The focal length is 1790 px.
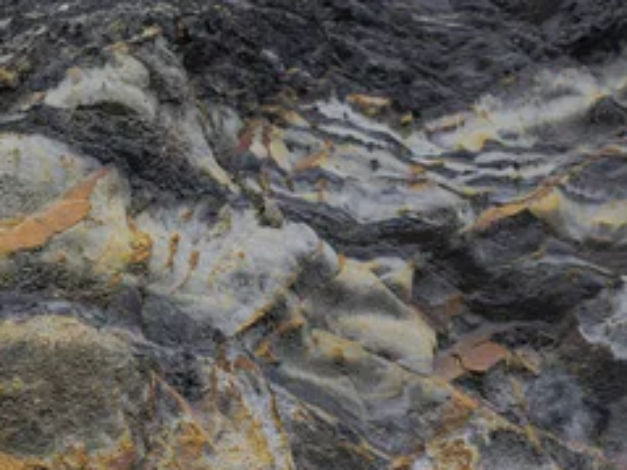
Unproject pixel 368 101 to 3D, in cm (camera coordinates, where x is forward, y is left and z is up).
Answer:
(431, -13, 32)

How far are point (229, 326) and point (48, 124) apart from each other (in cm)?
58

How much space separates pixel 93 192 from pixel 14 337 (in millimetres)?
401

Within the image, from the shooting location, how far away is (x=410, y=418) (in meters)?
3.81

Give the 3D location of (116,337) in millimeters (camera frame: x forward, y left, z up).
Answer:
(3513, 383, -198)

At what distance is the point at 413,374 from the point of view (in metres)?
3.87

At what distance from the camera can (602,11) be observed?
14.4 ft

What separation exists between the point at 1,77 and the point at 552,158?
1.30 meters

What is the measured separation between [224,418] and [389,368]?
0.44 meters

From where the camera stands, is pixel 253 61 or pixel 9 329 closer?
pixel 9 329

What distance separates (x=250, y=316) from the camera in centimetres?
373

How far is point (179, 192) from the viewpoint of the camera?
384cm

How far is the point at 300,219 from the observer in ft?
13.1

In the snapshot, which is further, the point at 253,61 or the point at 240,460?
the point at 253,61

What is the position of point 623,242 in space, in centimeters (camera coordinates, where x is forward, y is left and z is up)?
(410, -71, -2)

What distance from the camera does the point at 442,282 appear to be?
13.3 ft

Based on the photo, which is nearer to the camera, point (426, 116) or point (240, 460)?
point (240, 460)

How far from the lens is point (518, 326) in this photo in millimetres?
4031

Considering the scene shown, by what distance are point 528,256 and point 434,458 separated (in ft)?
1.89

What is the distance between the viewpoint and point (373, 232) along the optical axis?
4044mm

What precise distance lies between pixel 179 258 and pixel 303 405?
1.31ft
